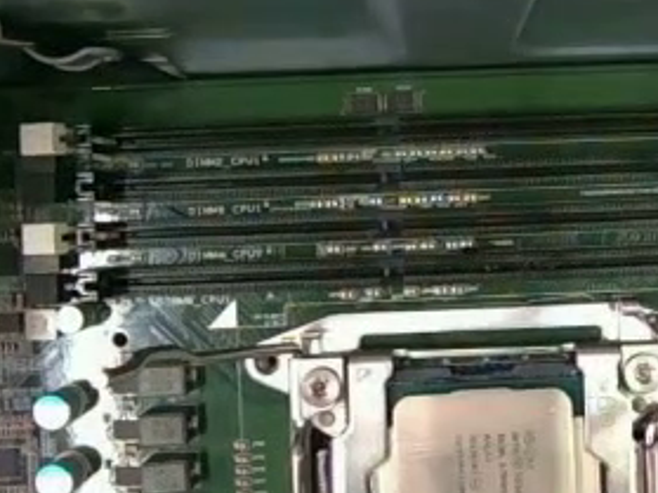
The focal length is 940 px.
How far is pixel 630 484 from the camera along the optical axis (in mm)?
196

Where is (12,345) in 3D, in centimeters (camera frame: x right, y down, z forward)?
(-6.8, 2.1, 21.8)

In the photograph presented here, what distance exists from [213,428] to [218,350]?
0.02 m

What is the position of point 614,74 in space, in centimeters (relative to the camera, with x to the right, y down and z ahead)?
(6.2, -3.8, 19.8)

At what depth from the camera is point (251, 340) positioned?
0.21 metres

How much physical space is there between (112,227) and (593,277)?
105 millimetres

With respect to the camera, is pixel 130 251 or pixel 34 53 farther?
pixel 130 251

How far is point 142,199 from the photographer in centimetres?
21.1

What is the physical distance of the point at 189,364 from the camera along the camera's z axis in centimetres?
21.1

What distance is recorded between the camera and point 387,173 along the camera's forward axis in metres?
0.20

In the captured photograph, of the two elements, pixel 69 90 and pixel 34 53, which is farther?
pixel 69 90

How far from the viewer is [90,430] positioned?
0.710ft

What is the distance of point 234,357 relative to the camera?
0.691 ft

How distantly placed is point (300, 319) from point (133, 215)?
43mm

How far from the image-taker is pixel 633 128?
7.77 inches

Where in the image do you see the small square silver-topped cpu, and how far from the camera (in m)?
(475,456), 0.199 m

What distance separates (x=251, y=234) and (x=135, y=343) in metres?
0.04
